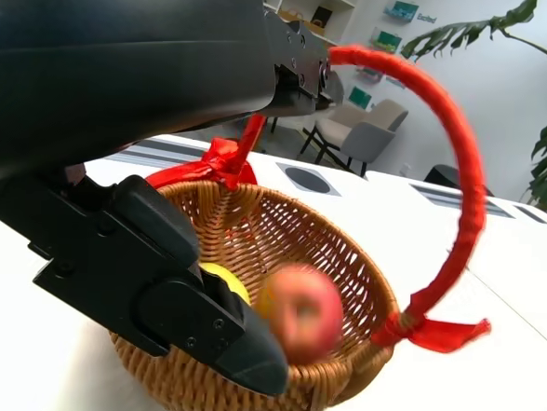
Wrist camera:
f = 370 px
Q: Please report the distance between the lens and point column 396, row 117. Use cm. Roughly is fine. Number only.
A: 296
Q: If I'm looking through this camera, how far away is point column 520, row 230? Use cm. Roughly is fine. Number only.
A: 86
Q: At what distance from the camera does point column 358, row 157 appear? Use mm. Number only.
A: 2923
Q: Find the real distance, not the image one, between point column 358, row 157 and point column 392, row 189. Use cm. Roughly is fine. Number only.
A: 224
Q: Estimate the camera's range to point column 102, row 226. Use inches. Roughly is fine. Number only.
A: 3
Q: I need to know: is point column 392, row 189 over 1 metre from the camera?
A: nope
